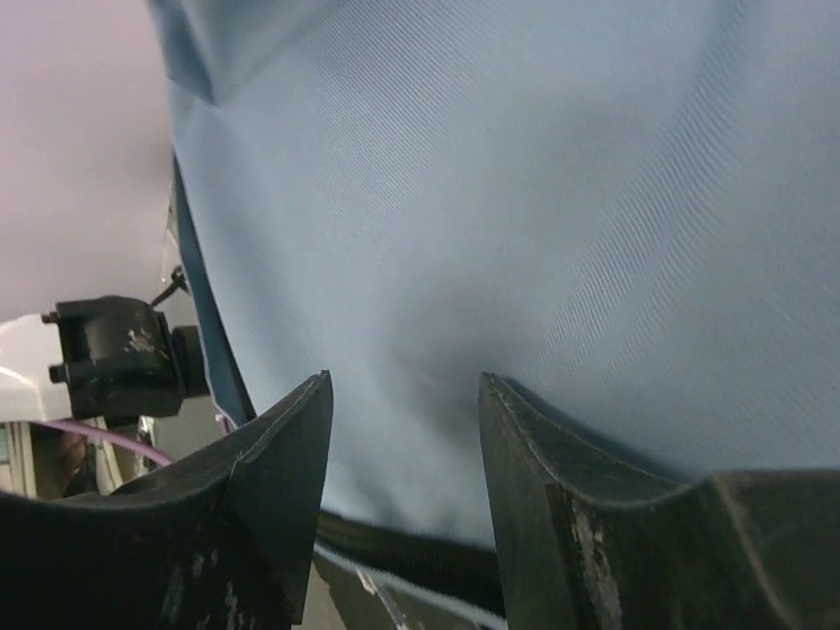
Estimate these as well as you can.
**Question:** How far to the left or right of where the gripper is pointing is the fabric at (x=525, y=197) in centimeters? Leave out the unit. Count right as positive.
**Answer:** +3.1

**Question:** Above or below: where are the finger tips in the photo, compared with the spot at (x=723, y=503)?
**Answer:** above

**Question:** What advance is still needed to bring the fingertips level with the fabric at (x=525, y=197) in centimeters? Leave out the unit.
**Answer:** 2.3

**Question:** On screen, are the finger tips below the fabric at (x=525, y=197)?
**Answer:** yes

